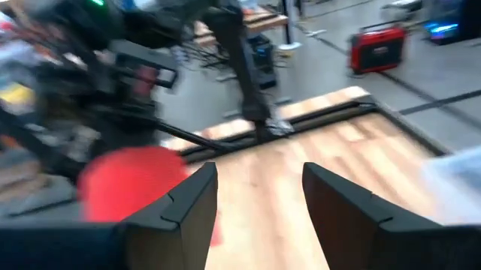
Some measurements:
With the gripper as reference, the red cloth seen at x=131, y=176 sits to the left.
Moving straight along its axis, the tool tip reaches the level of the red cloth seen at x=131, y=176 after 85mm.
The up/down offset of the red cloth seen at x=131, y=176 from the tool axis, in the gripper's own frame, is 52mm down.
